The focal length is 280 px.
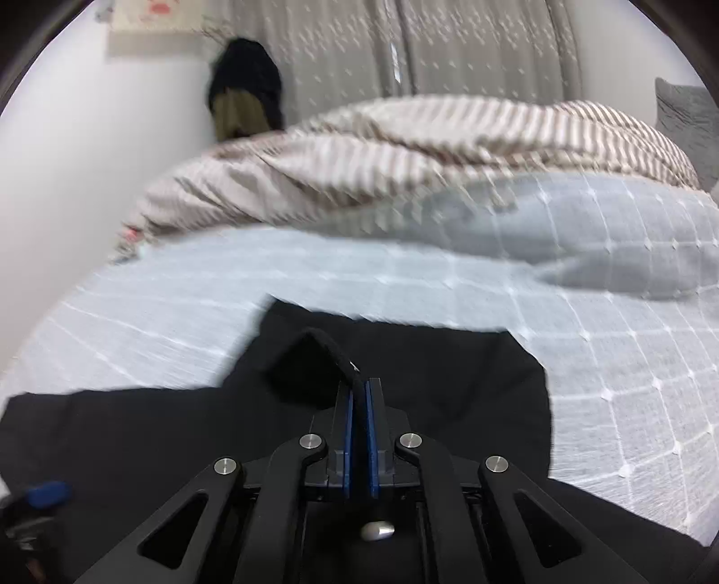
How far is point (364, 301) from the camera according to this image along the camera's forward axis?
26.6 cm

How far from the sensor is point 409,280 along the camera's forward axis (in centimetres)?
28.4

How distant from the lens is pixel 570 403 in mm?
142

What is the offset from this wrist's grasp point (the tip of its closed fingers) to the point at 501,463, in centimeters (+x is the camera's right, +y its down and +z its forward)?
(3.9, 0.9, -6.8)

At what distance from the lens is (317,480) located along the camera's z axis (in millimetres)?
62

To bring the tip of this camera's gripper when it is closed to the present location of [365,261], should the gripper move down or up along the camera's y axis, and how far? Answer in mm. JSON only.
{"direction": "up", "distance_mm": 90}

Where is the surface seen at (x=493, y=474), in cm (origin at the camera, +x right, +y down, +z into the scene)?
(3.6, 4.7, 5.8)

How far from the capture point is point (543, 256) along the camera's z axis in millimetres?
256

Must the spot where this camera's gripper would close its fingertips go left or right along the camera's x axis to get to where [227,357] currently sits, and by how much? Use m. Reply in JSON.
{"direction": "left", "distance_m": 0.131}

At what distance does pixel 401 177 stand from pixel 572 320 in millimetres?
255

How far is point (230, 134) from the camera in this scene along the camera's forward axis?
1.241 m

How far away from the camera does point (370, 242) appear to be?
1.199ft

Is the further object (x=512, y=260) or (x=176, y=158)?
(x=176, y=158)

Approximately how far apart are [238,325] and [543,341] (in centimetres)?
29.8

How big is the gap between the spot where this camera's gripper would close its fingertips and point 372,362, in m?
0.062

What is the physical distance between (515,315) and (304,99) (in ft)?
5.891

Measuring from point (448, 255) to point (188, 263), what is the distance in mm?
449

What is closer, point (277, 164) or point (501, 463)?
point (501, 463)

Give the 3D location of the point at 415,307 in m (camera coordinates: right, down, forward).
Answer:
(0.050, 0.002, 0.249)

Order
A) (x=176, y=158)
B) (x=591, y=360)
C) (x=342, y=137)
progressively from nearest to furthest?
1. (x=591, y=360)
2. (x=342, y=137)
3. (x=176, y=158)

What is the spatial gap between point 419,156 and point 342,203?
128 millimetres

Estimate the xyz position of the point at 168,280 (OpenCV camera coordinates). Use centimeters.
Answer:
(-35.2, -4.6, 40.5)

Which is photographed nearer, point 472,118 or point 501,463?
point 501,463

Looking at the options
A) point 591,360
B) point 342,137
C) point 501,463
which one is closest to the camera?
point 501,463

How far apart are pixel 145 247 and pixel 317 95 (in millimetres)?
1420

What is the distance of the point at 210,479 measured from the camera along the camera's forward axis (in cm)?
5.4

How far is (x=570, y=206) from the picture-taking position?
229 millimetres
